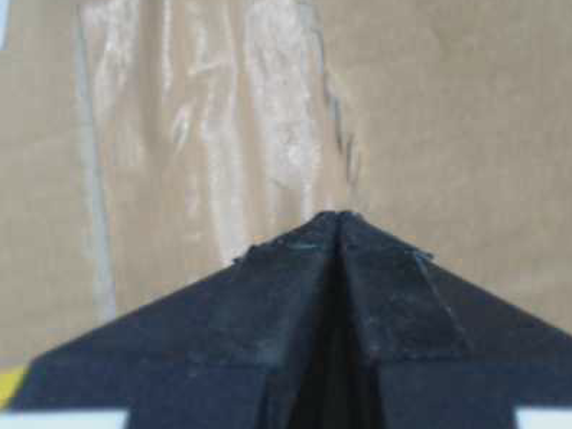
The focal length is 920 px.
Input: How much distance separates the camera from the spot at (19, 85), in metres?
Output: Close to 0.209 metres.
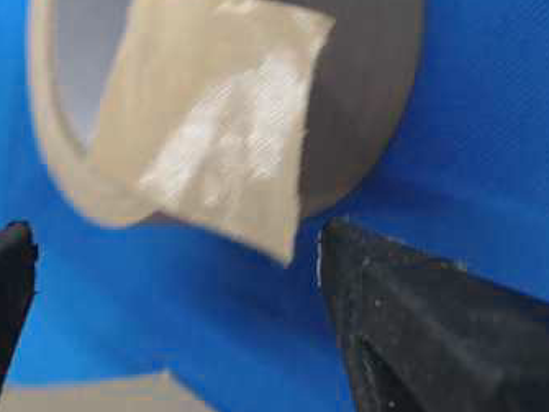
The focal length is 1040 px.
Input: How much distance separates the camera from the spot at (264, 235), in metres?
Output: Close to 0.204 metres.
